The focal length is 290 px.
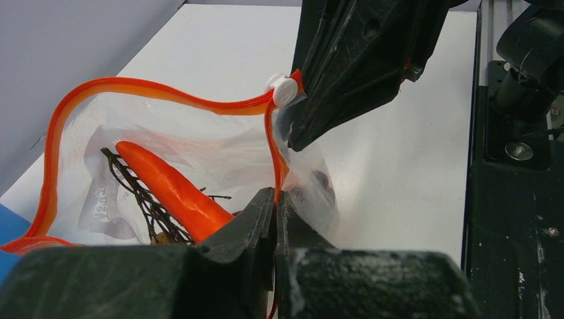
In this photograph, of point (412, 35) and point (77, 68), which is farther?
point (77, 68)

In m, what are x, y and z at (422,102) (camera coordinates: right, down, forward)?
(0.213, -0.095, 0.448)

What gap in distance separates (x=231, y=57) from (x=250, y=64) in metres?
0.05

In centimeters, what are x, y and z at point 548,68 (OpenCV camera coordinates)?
(28.7, -10.4, 31.3)

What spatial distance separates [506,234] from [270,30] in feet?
1.85

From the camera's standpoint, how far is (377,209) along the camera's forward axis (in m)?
0.36

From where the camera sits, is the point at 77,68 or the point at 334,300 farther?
the point at 77,68

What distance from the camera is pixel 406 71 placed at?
0.18 metres

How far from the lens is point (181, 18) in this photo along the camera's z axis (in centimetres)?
73.1

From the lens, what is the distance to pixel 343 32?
0.482 feet

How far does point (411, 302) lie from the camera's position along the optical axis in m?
0.03

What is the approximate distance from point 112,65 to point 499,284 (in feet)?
2.65

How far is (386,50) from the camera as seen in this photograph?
6.54 inches

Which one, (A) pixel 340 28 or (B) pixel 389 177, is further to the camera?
(B) pixel 389 177

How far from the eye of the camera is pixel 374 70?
0.17 metres

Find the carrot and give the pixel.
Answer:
[173, 193]

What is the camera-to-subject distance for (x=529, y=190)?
341 millimetres

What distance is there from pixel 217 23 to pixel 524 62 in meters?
0.61
